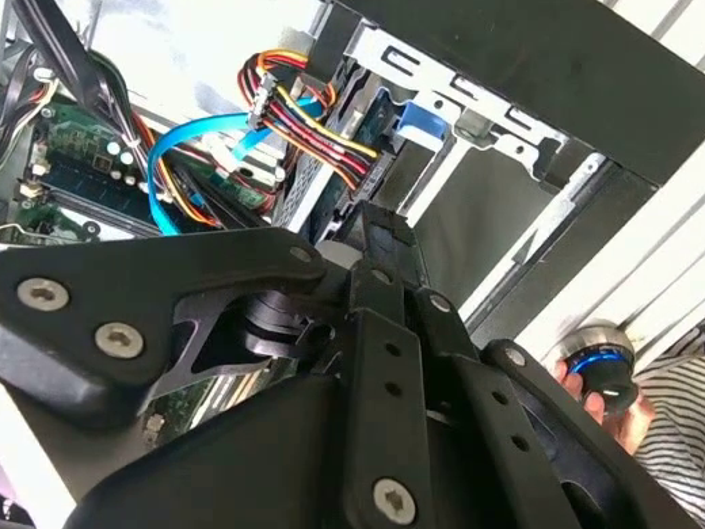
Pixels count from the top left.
The depth at the surface at (x=582, y=356) is 461 mm.
The actual distance between the surface at (x=225, y=73) and the surface at (x=136, y=269) is close to 279 mm.
Looking through the camera, the surface at (x=159, y=482) is about 59 mm away.
The surface at (x=225, y=73) lies at roughly 332 mm from the camera.
By my estimate, the surface at (x=107, y=22) is 312 mm from the camera.
Between the surface at (x=566, y=254) and the surface at (x=136, y=269), the object deeper in the scene is the surface at (x=566, y=254).
From the surface at (x=159, y=482) to the surface at (x=582, y=356) it is 460 mm.
The surface at (x=345, y=476) is at a depth of 63 mm.
